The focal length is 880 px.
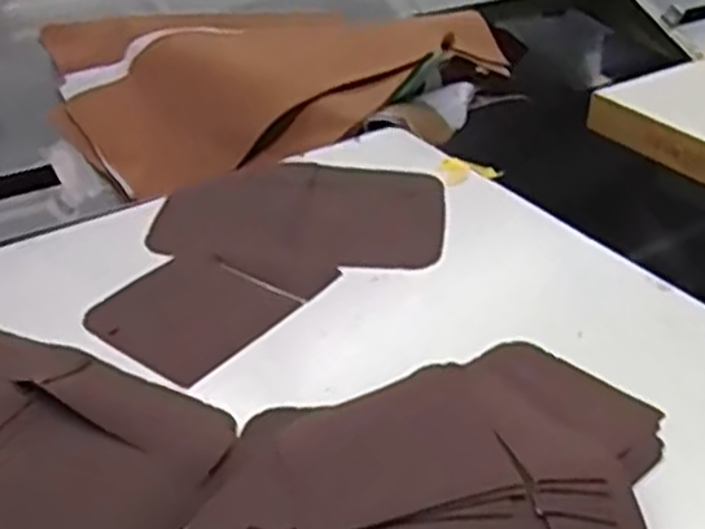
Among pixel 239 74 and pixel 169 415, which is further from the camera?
pixel 239 74

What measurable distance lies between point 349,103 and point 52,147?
0.839 ft

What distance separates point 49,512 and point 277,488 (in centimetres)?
9.6

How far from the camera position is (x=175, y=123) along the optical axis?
0.804m

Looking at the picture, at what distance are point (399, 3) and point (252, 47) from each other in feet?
0.807

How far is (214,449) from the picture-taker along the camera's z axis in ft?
1.363

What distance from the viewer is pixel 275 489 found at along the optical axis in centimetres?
38.0

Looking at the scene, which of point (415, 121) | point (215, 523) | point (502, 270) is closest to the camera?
point (215, 523)

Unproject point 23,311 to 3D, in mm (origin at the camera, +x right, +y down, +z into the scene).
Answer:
(-186, 27, 507)

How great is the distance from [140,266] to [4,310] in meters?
0.080

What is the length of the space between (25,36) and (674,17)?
792 mm

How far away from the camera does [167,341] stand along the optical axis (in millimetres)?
494

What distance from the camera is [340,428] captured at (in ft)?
1.349

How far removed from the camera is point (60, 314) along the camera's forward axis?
500 mm

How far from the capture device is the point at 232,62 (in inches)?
32.47

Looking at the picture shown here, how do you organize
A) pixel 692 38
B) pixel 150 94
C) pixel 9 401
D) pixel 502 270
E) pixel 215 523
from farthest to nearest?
pixel 692 38 > pixel 150 94 > pixel 502 270 > pixel 9 401 > pixel 215 523

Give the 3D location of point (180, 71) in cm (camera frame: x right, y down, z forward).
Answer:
(-15.7, -17.6, 81.3)

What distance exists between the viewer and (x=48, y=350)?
0.460m

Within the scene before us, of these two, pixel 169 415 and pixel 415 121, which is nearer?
pixel 169 415

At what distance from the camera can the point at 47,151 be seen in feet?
2.489

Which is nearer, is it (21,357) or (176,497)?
(176,497)

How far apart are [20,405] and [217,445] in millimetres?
95

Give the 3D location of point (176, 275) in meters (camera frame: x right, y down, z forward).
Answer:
(-0.107, 0.007, 0.544)
